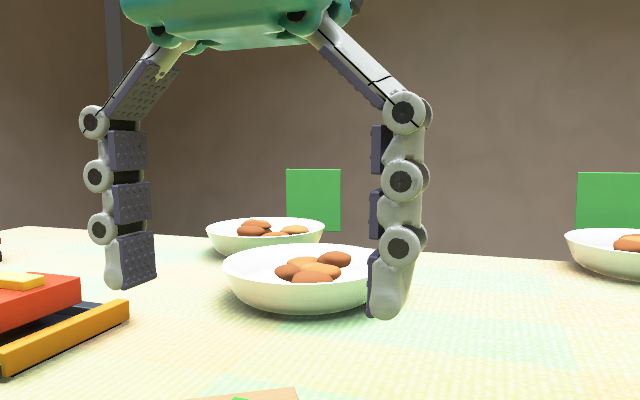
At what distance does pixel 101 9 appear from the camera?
4112 millimetres

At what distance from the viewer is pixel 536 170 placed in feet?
11.433

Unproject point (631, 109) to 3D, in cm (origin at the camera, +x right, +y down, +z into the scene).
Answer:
(205.7, -59.7, 325.1)

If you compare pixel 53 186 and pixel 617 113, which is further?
pixel 53 186

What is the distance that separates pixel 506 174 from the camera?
355.4cm

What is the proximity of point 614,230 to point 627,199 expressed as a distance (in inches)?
5.20

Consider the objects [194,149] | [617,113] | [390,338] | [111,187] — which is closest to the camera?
[111,187]

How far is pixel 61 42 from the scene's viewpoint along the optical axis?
12.292ft

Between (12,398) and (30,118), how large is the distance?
11.865 feet

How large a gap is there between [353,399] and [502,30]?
3530 millimetres

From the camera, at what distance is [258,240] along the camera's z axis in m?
0.957

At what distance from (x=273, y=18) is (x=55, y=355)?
1.737 ft

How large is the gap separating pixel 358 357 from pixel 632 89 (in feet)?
11.407

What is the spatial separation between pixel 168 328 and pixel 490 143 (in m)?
3.311

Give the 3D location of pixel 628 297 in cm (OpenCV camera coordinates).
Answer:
(47.0, 14.8, 75.0)

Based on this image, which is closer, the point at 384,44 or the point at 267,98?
the point at 384,44

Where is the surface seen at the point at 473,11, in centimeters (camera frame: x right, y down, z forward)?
(109.4, -134.3, 350.8)

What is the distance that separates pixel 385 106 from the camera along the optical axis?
0.173 m

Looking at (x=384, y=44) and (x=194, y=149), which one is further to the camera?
(x=194, y=149)

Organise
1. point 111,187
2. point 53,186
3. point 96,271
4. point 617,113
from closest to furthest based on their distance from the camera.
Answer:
point 111,187, point 96,271, point 617,113, point 53,186

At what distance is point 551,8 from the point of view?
3.342 m

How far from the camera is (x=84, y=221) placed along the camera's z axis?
4.012m

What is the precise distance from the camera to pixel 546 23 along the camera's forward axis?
336.2cm
